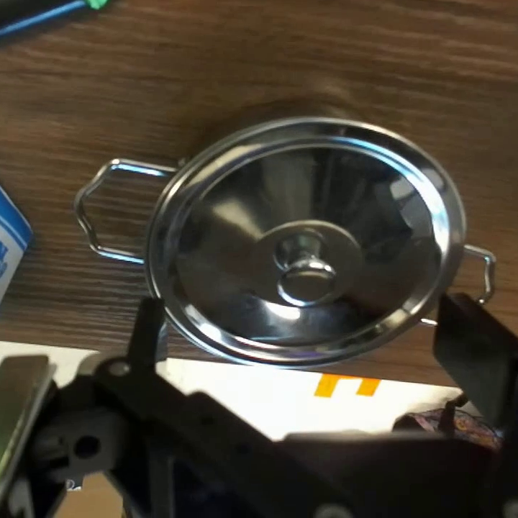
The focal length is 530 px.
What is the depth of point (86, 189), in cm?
19.9
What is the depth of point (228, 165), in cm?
15.8
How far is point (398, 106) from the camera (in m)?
0.182
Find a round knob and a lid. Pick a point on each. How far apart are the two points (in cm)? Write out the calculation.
Round knob: at (306, 279), depth: about 17.8 cm
Lid: at (306, 232), depth: about 17.0 cm
Gap across the image: about 1.5 cm
Depth gap = 17.8 - 17.0 = 0.8 cm
Distance = sqrt(gap across the image^2 + depth gap^2) = sqrt(1.5^2 + 0.8^2) = 1.7 cm
